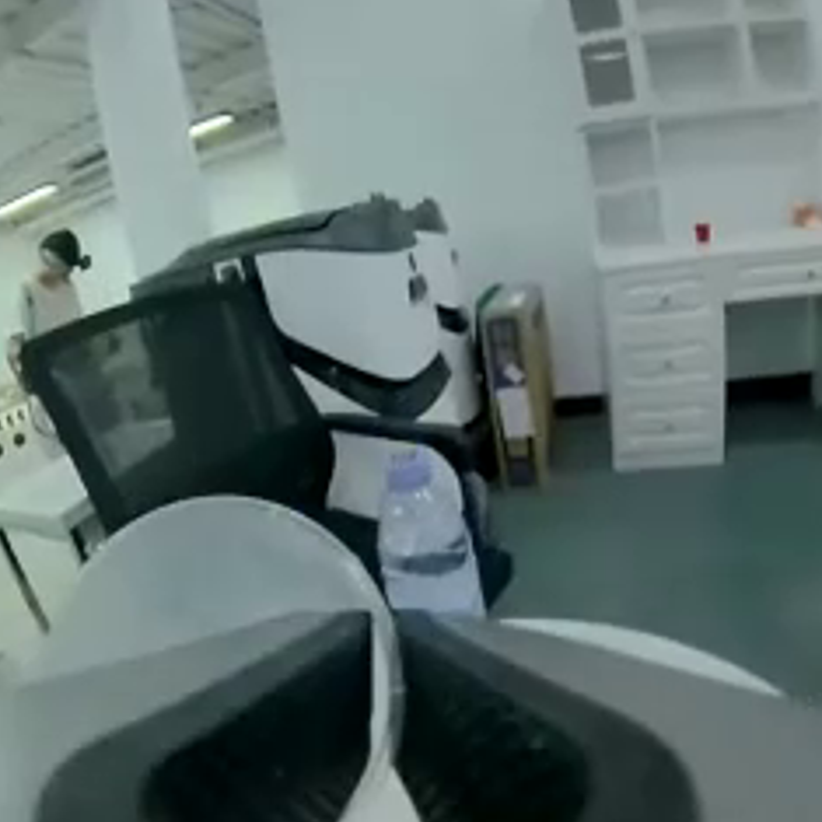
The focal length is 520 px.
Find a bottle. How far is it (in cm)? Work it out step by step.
Pixel: (424, 557)
Edge pixels: (379, 531), (466, 531)
Span in the image = 466 − 379 = 87 px
Actual span ≈ 5.9 cm
Distance from the camera = focal length × actual span ÷ span in the image = 520 × 5.9 ÷ 87 = 35.3 cm
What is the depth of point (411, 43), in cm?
209.6
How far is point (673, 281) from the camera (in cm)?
154.7
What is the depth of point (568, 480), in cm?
179.8
